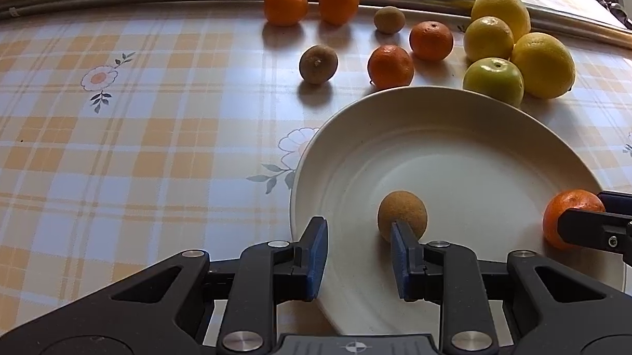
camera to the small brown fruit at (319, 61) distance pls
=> Estimated at 270mm.
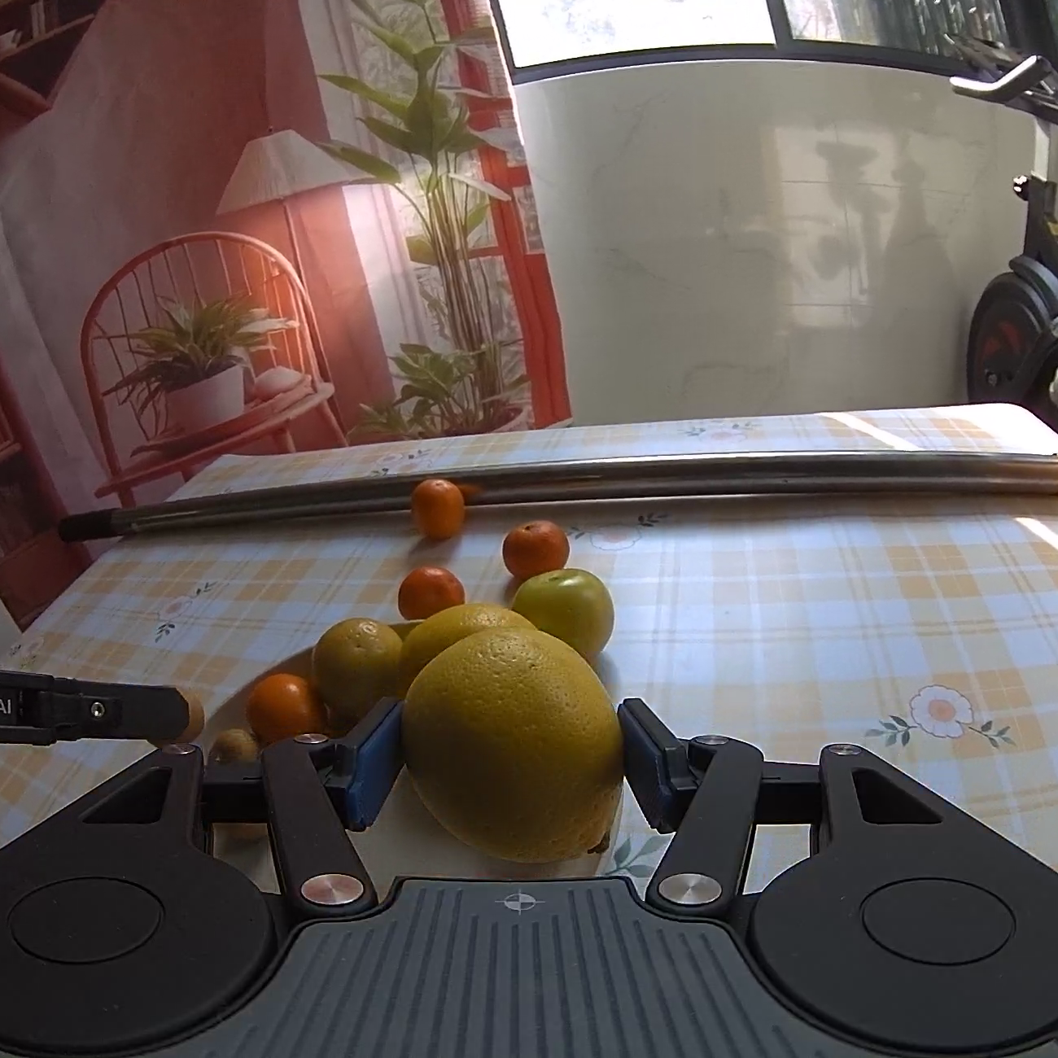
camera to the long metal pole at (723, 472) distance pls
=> Estimated at 372mm.
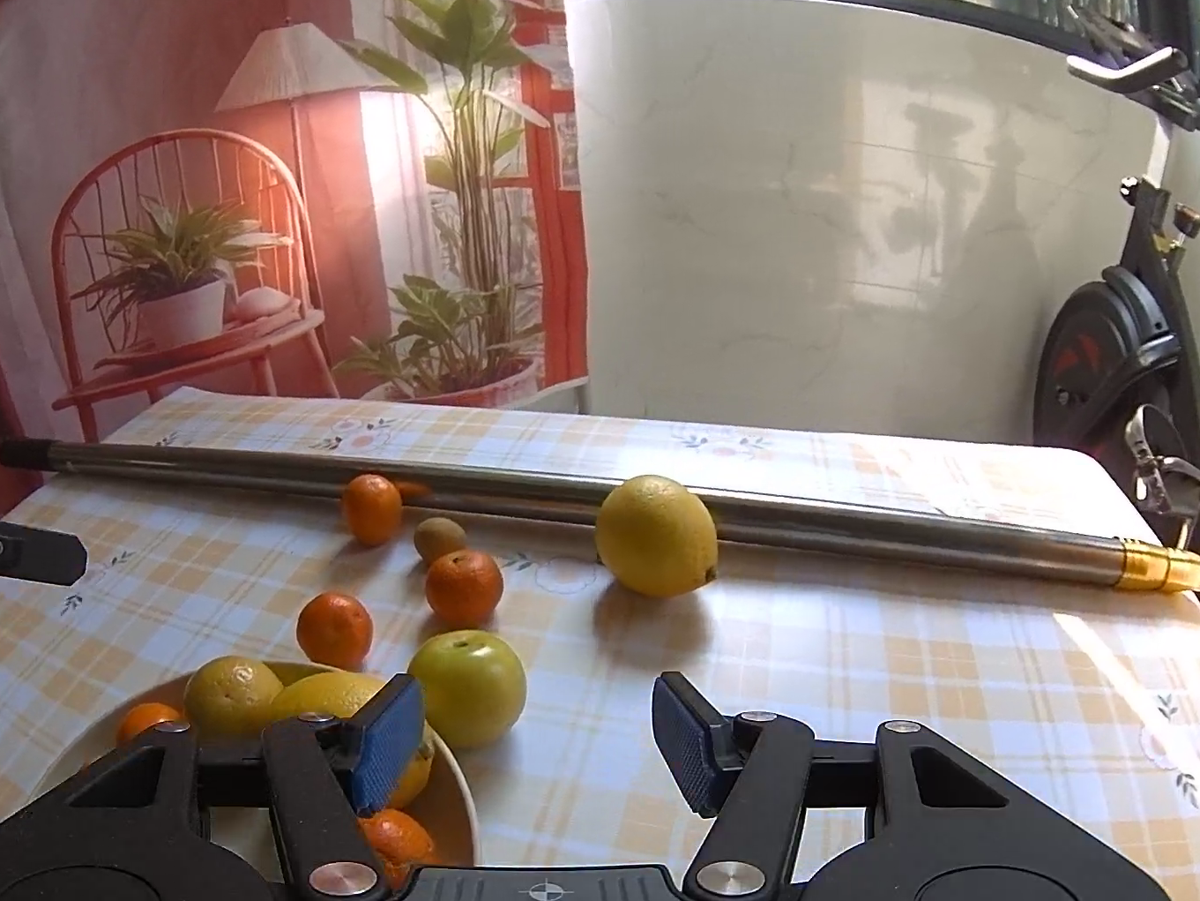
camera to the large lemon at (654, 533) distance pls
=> Estimated at 298mm.
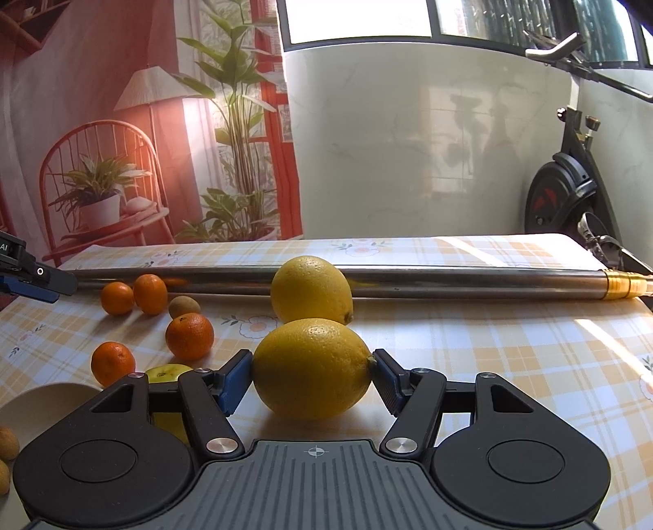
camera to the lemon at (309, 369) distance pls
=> Estimated at 118mm.
